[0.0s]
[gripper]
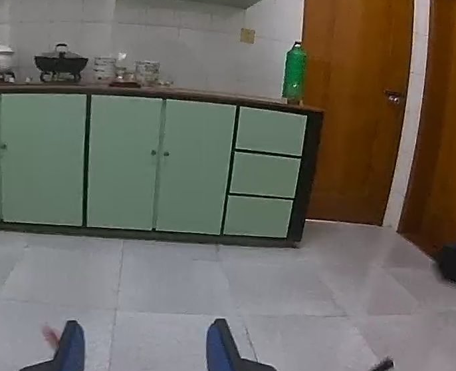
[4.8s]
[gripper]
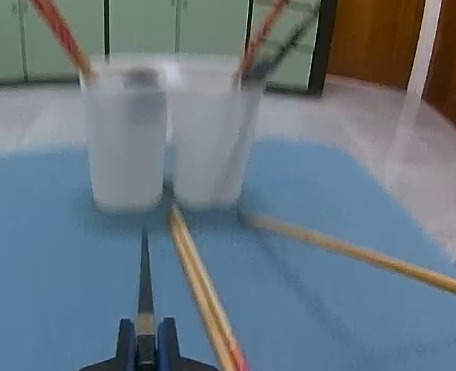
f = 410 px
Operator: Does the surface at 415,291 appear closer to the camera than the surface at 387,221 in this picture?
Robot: yes
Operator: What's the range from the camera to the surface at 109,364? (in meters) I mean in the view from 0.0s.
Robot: 1.16
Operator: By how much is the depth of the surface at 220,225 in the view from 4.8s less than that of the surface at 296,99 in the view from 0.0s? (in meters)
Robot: 1.84
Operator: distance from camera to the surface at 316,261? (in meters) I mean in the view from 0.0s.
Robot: 2.19
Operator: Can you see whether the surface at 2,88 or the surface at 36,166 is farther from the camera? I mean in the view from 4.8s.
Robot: surface at 2,88
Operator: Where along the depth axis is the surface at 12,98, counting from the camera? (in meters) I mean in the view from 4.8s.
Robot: 1.90
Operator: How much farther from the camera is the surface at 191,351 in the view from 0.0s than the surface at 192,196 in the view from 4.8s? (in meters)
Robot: 0.93
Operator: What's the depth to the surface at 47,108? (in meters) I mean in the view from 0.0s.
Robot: 1.85
